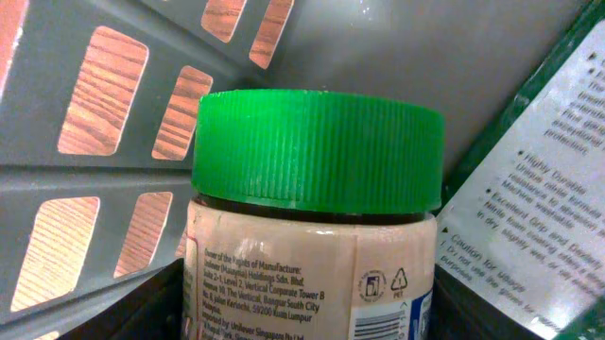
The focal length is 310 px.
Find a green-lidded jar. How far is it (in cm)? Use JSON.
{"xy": [318, 161], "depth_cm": 6.0}
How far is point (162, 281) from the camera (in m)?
0.078
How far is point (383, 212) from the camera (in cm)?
6.3
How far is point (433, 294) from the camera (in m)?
0.077
